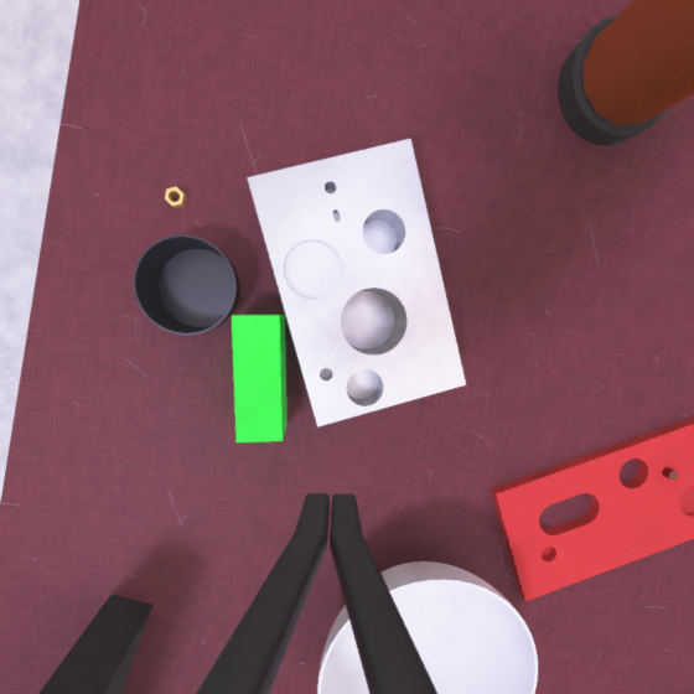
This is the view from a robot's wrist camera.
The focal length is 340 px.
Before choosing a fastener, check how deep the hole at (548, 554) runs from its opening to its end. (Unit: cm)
0.7 centimeters
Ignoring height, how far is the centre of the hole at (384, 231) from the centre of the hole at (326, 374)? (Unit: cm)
10.8 centimeters
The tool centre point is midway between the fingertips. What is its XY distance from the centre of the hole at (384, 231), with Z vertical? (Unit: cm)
13.4 centimeters
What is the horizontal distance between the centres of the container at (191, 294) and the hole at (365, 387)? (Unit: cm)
14.6 centimeters
